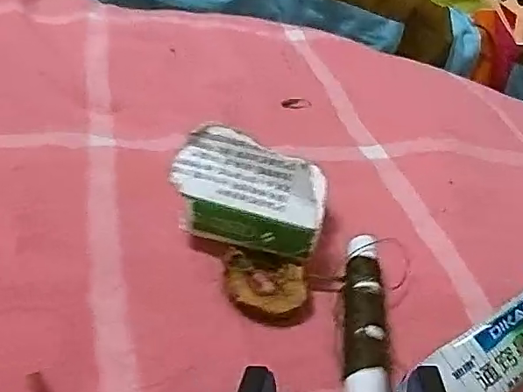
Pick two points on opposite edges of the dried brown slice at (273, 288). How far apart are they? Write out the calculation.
Real size ≈ 2.4 cm
Edge pixels: (223, 279), (311, 296)
Apparent size = √((311 − 223)² + (296 − 279)²) = 90 px
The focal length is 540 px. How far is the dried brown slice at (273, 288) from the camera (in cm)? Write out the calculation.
Distance from the camera = focal length × real size ÷ apparent size = 540 × 2.4 ÷ 90 = 14.4 cm
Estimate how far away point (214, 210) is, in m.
0.143
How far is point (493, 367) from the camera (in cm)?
14.1
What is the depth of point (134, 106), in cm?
19.1
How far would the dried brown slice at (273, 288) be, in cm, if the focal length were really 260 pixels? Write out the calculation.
Distance from the camera = focal length × real size ÷ apparent size = 260 × 2.4 ÷ 90 = 6.9 cm
